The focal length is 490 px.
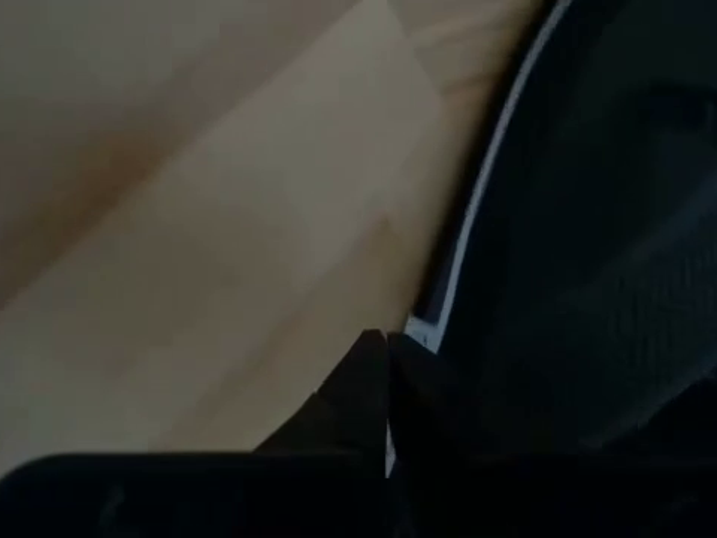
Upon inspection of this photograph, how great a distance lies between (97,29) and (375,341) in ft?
0.270

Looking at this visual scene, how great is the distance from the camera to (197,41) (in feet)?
0.332

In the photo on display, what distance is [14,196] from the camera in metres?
0.090

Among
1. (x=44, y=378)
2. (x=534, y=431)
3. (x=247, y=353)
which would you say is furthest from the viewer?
(x=247, y=353)

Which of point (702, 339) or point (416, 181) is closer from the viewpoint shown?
point (702, 339)

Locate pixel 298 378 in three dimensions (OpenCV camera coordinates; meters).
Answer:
(-0.016, 0.029, 0.128)

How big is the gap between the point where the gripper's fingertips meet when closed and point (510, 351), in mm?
29

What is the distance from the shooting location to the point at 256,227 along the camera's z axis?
0.377ft

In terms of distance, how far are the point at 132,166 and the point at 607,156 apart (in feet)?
0.386

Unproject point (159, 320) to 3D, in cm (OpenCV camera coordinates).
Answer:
(-4.5, 1.2, 10.8)

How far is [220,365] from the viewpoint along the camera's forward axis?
11.7 cm

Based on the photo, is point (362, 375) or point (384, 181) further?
point (384, 181)

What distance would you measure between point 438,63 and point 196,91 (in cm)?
6.6

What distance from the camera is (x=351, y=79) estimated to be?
0.120 m

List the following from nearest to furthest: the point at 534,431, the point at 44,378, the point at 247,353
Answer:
the point at 534,431, the point at 44,378, the point at 247,353

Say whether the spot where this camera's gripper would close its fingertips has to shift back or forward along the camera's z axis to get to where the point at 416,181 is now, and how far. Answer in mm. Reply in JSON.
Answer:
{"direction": "forward", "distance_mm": 26}

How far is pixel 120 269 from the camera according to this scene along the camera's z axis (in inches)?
4.01

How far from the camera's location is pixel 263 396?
12.4 centimetres

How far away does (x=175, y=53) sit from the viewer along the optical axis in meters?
0.100

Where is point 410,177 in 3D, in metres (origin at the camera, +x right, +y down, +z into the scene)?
(0.014, -0.025, 0.134)

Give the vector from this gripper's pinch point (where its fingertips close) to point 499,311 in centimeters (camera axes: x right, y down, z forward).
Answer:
(2.8, -1.0, 1.0)

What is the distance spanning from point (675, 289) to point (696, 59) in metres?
0.089

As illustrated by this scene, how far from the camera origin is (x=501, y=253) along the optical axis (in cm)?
12.6

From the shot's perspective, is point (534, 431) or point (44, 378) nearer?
point (534, 431)

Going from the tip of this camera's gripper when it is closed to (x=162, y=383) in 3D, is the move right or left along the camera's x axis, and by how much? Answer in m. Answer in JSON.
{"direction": "left", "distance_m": 0.052}
